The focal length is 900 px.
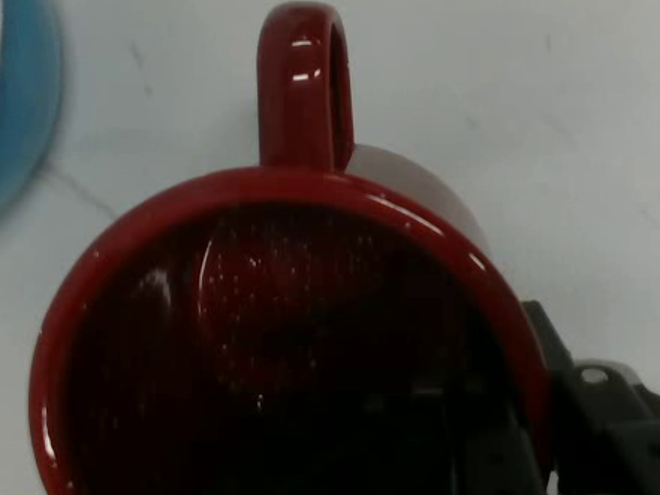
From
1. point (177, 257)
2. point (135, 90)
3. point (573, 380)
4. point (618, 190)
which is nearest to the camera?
point (573, 380)

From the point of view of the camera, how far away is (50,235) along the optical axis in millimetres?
307

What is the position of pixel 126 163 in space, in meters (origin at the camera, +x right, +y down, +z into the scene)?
(-0.066, -0.027, 0.299)

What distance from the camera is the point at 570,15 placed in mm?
256

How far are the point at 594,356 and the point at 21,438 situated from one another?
18.9 centimetres

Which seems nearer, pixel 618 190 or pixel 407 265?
pixel 407 265

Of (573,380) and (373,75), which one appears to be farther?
(373,75)

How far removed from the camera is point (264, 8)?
28.5 centimetres

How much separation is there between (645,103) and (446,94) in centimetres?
5.6

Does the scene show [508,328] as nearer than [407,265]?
Yes

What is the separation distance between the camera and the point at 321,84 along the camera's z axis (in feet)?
0.540

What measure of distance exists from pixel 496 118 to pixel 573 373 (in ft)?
0.405

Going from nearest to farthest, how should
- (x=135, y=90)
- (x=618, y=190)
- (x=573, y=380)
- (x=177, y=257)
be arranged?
(x=573, y=380) → (x=177, y=257) → (x=618, y=190) → (x=135, y=90)

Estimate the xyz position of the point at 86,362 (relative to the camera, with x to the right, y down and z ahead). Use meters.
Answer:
(-0.047, 0.022, 0.177)

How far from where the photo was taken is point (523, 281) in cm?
26.0

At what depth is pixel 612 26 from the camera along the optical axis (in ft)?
0.830

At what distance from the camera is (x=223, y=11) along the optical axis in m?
0.289

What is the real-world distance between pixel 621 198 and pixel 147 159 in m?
0.148

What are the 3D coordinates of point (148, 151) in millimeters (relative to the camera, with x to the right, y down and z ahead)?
(-59, -31, 296)

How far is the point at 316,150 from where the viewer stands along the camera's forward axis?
0.163 m

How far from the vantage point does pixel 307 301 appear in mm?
213

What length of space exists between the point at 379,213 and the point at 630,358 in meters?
0.132
